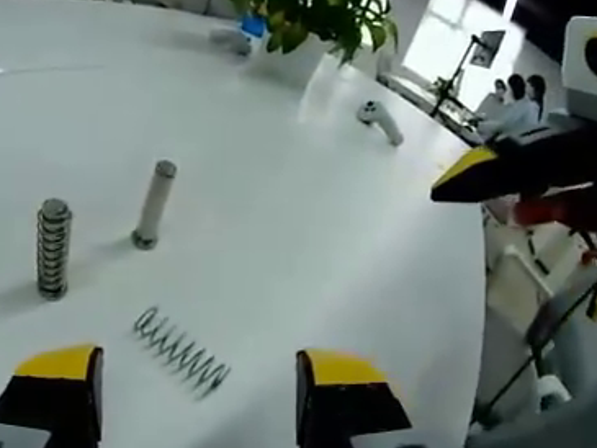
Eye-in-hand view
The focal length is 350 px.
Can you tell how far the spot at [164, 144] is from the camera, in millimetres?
Roughly 296 millimetres.

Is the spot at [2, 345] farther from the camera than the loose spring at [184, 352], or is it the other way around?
The loose spring at [184, 352].

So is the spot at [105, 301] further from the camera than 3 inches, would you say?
Yes.

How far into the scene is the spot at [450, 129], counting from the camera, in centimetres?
Roughly 278.5 centimetres.

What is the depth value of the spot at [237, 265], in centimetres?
Roughly 22.7 centimetres.

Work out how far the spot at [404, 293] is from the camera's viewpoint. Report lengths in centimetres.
Roughly 30.0 centimetres.

